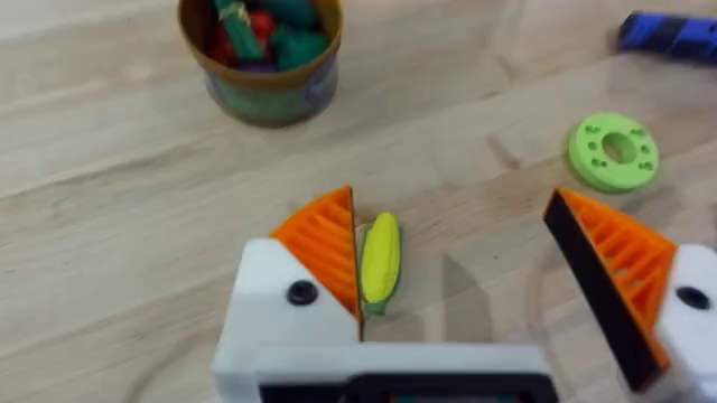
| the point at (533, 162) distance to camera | 46.2 cm |
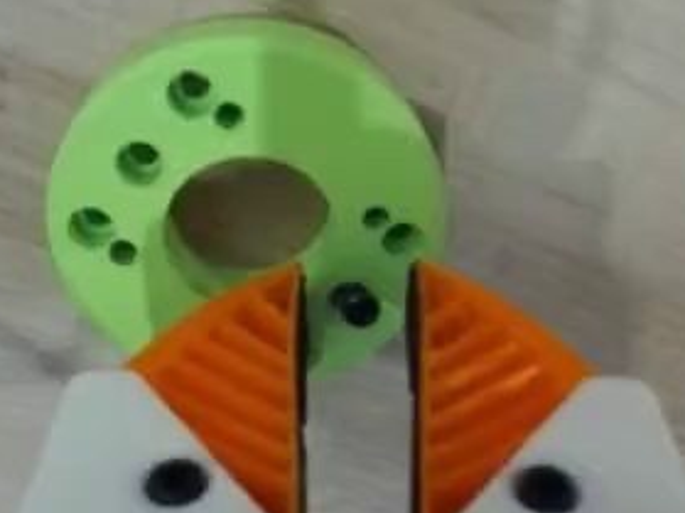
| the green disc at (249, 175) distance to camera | 21.2 cm |
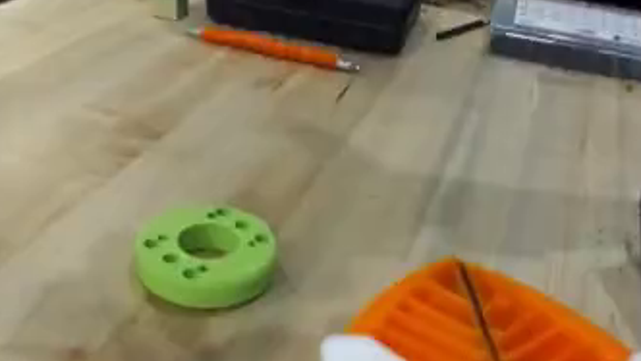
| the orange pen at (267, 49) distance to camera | 76.5 cm |
